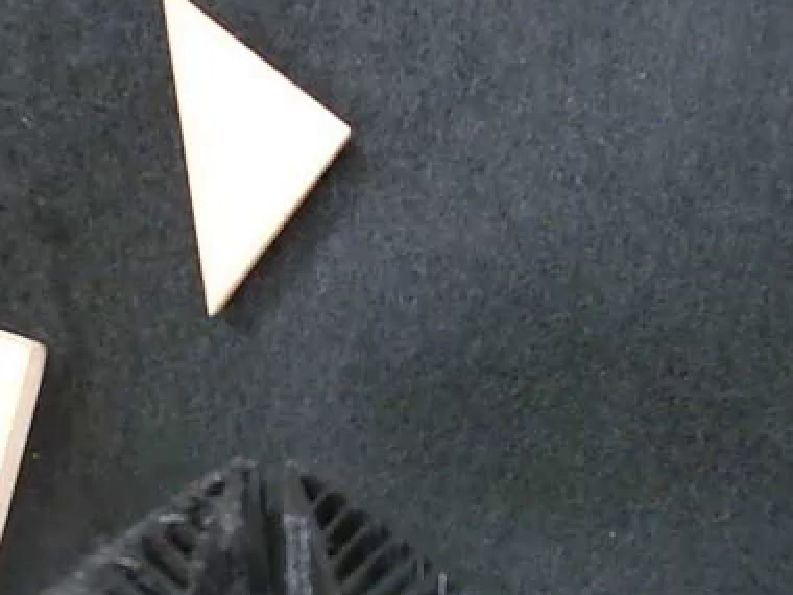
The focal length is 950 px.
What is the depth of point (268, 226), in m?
0.140
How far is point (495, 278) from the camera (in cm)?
14.8
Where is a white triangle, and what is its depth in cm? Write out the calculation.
Position in the image: (259, 140)
Endpoints: (183, 149), (347, 126)
Size in the image = √((347 - 183)² + (149 - 126)²) = 166 px
True size ≈ 2.4 cm
Depth = focal length × true size / size in the image = 950 × 2.4 / 166 = 13.7 cm
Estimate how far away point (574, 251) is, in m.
0.148
